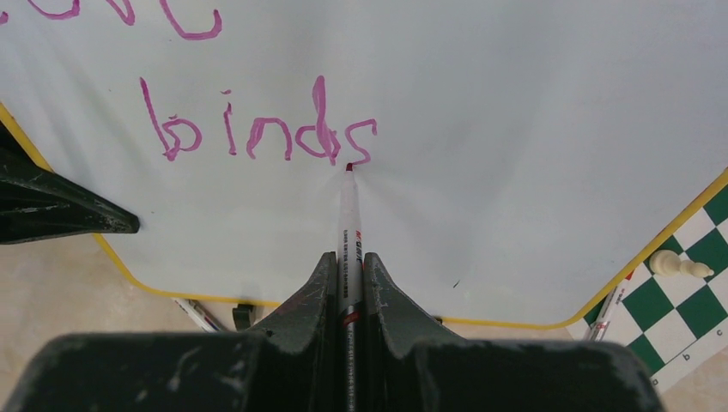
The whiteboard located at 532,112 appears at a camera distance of 16.0 cm.
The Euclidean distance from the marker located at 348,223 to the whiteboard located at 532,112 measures 9.3 cm.
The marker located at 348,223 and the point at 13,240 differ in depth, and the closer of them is the marker located at 348,223.
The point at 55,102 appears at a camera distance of 16.9 cm.
